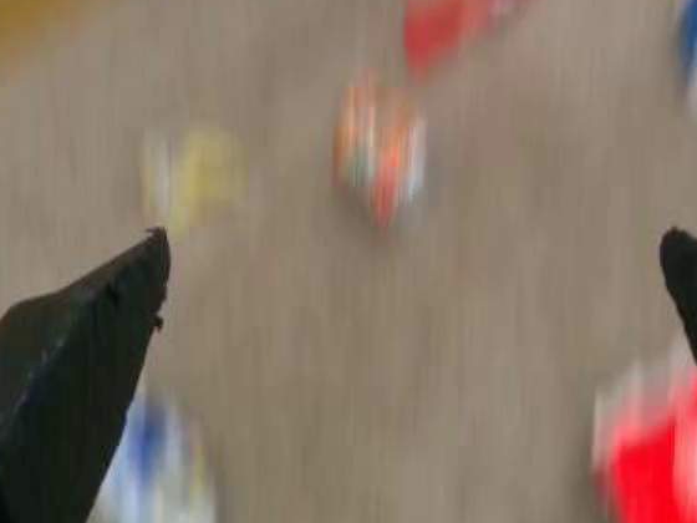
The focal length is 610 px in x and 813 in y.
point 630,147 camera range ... 49.6 centimetres
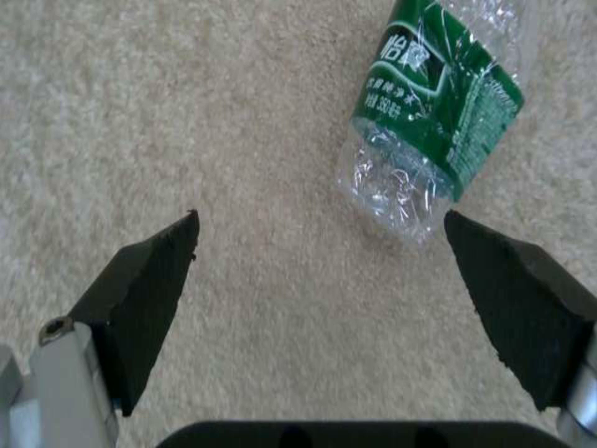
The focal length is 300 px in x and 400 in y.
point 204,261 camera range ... 21.2 centimetres
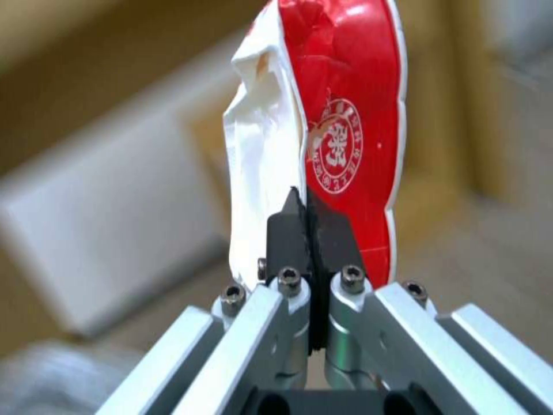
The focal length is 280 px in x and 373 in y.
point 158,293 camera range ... 123.9 centimetres
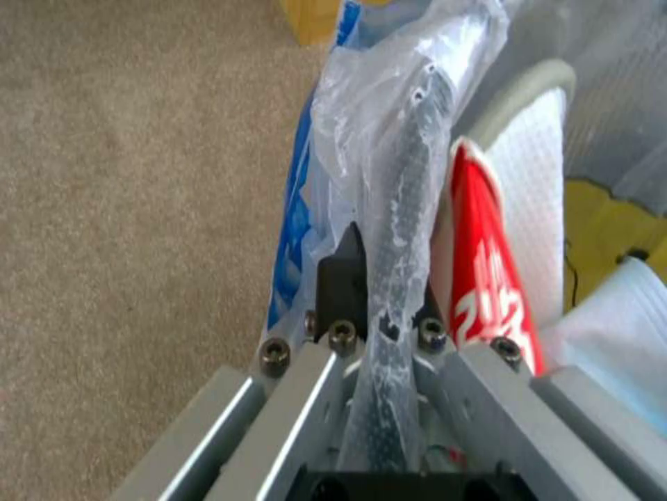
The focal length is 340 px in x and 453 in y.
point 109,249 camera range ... 37.3 centimetres
